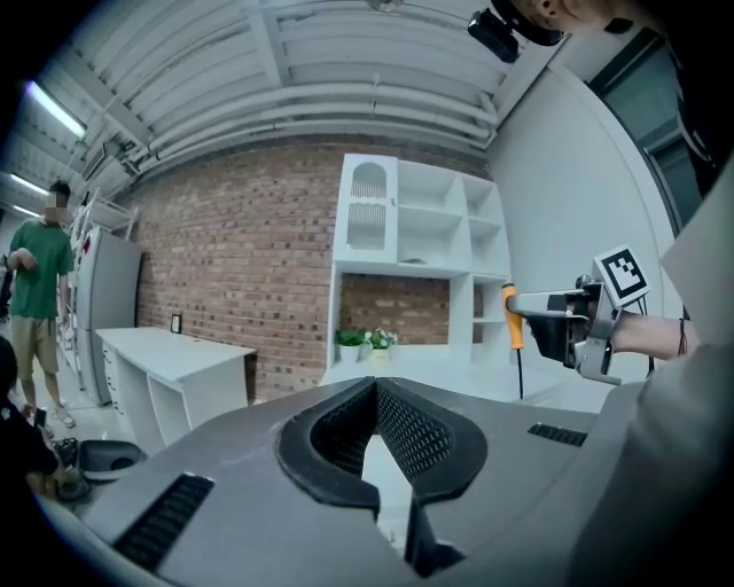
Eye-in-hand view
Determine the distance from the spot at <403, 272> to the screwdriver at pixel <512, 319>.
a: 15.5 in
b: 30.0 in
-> b: 30.0 in
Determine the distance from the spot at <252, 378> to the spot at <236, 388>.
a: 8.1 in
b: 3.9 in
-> a: 8.1 in
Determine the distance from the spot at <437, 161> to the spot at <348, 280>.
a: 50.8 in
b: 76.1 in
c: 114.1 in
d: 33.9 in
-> a: 50.8 in
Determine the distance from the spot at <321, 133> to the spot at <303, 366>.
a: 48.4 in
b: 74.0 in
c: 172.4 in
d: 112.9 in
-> b: 74.0 in
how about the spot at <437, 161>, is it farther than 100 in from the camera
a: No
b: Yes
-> a: No
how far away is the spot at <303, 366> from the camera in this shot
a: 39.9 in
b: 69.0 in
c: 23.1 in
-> a: 39.9 in
